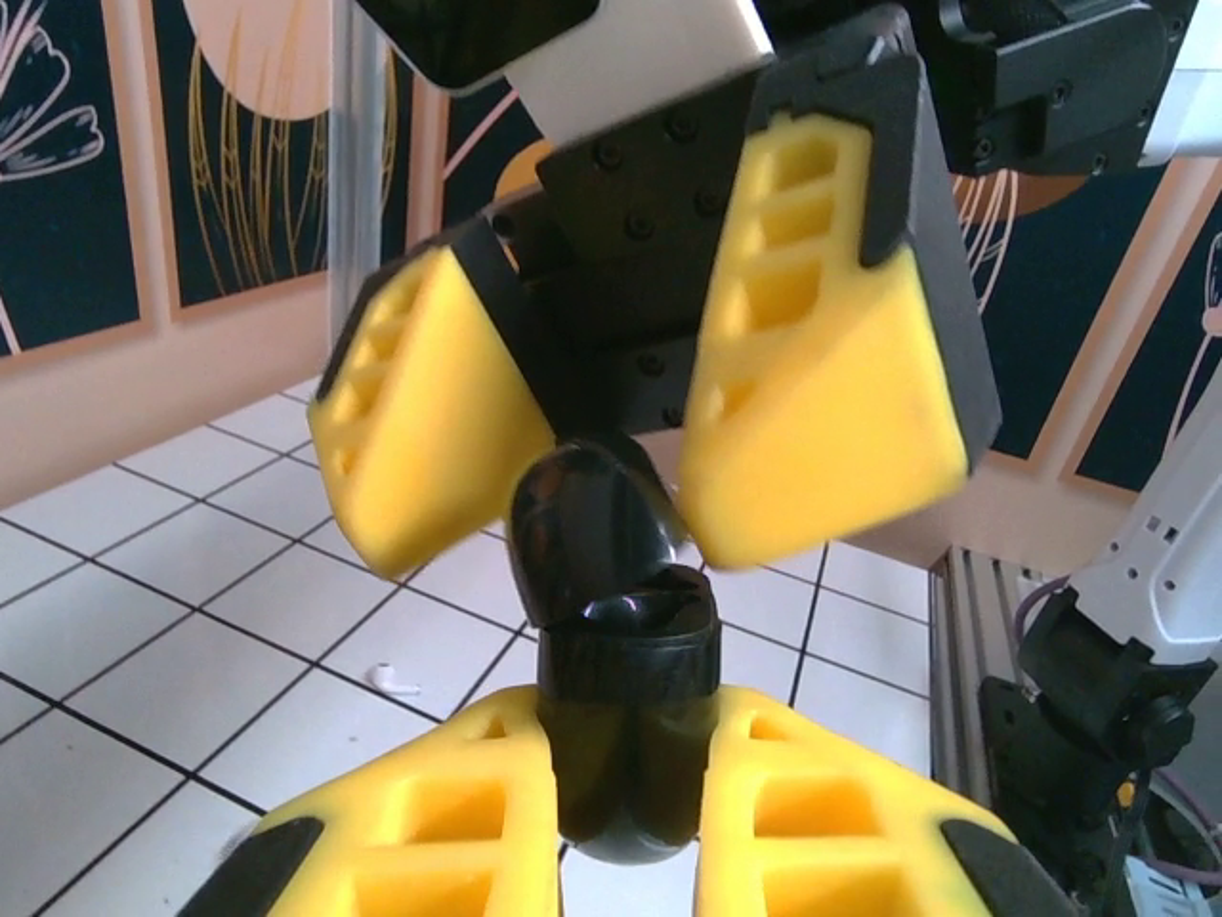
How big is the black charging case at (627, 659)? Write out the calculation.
Real size ~ 4.6 cm
Edge pixels: (589, 444), (663, 858)
Size in the image = sqrt((663 - 589)**2 + (858 - 444)**2) = 421 px
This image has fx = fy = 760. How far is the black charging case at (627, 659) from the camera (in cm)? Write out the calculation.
Depth = focal length * real size / size in the image = 760 * 4.6 / 421 = 8.3 cm
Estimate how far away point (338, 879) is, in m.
0.06
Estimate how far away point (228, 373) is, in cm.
77.1
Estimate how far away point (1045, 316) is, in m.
0.68
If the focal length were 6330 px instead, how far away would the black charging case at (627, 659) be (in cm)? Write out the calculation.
Depth = focal length * real size / size in the image = 6330 * 4.6 / 421 = 69.2 cm
